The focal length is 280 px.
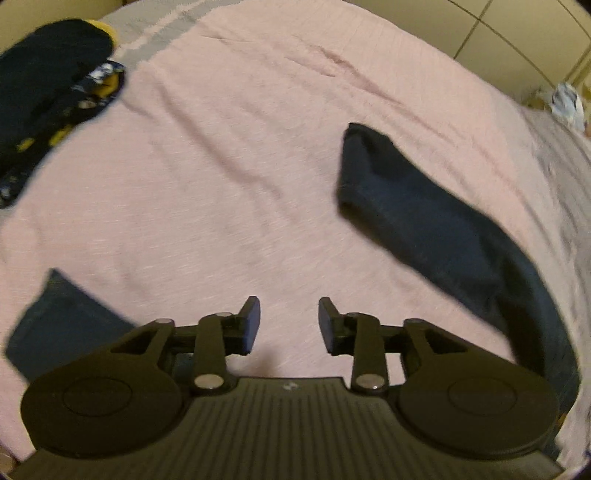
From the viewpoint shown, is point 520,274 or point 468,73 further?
point 468,73

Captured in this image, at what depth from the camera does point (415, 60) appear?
0.57 metres

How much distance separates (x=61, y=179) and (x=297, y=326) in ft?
1.11

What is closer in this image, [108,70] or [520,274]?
[108,70]

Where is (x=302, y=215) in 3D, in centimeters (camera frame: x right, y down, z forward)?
(1.3, -3.3, 31.7)

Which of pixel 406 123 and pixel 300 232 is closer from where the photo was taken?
pixel 300 232

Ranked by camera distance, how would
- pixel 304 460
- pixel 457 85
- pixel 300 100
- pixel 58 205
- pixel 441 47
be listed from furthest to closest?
pixel 441 47, pixel 457 85, pixel 300 100, pixel 58 205, pixel 304 460

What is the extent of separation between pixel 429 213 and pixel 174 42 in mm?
543

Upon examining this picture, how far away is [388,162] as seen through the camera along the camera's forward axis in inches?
14.73

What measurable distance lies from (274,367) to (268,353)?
0.051 feet

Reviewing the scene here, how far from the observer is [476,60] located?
3.743ft

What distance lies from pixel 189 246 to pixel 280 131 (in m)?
0.20

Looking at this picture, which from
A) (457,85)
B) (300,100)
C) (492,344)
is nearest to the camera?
(492,344)

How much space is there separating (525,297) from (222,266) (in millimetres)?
472

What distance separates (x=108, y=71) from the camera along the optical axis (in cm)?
28.0

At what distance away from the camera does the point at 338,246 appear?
31.2 cm

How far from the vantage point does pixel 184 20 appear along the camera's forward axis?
16.66 inches

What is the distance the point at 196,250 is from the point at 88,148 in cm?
22.2

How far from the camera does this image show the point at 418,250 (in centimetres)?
33.1

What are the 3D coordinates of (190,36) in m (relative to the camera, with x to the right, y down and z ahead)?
(-0.197, -0.407, 0.407)

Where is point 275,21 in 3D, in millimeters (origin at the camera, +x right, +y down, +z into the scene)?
(-36, -506, 481)

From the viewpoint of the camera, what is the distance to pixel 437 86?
21.41 inches

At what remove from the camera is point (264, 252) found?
288mm
